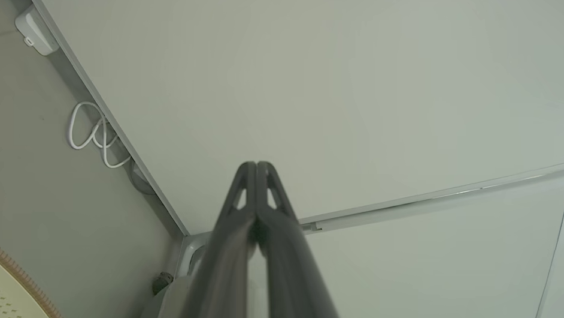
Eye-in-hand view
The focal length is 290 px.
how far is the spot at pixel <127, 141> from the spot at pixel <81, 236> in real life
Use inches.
approx. 10.1 inches
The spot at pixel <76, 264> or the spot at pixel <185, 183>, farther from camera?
the spot at pixel <185, 183>
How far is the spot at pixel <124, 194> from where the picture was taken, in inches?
approx. 32.0 inches
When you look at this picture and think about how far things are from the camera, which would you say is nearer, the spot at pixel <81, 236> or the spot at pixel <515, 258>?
the spot at pixel <81, 236>
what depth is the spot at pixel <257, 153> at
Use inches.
approx. 31.2 inches
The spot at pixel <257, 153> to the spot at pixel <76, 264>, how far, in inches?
approx. 19.1 inches
